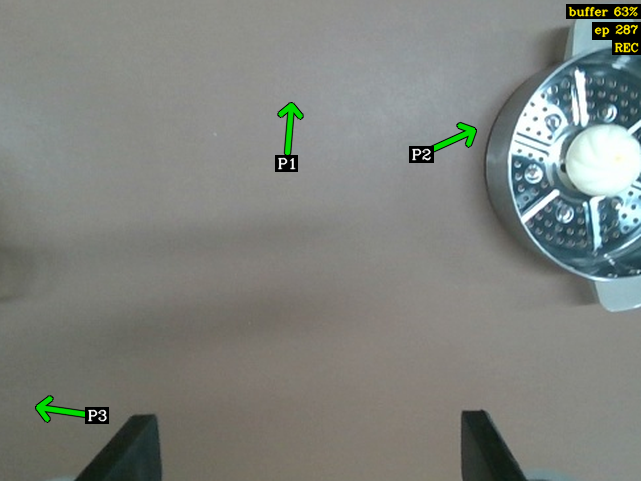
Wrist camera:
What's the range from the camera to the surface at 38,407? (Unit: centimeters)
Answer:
62.2 cm
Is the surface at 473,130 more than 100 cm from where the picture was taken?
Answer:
nope
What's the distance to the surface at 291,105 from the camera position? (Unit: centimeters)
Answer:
55.4 cm
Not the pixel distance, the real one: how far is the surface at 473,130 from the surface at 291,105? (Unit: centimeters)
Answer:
20.2 cm
